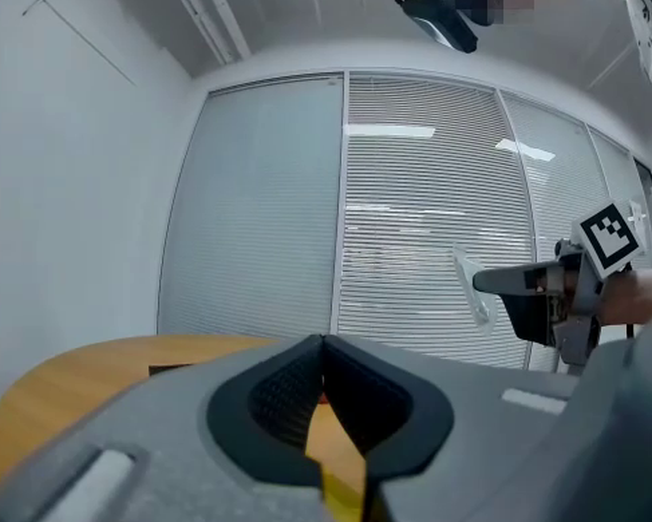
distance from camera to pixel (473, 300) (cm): 22
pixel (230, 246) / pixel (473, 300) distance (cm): 108
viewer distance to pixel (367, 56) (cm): 103
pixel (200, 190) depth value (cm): 109
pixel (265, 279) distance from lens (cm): 100
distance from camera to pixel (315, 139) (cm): 103
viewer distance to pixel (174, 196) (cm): 112
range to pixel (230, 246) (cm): 103
